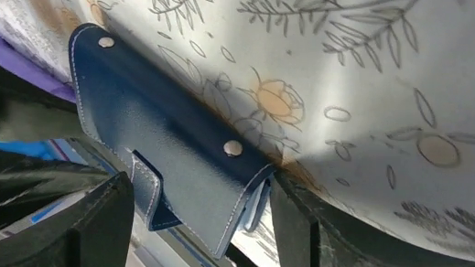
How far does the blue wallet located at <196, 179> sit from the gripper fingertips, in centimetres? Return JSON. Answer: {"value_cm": 1.0}
